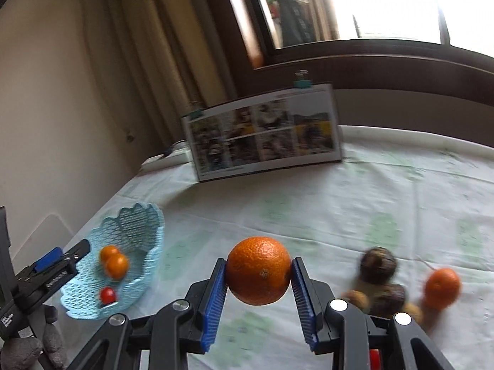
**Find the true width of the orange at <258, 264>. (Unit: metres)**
Just about 0.034 m.

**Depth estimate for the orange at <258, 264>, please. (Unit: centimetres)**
Approximately 10.8 cm.

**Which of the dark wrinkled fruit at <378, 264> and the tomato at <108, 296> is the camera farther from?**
Looks like the tomato.

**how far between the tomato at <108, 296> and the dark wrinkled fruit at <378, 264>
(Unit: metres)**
Looks like 0.334 m.

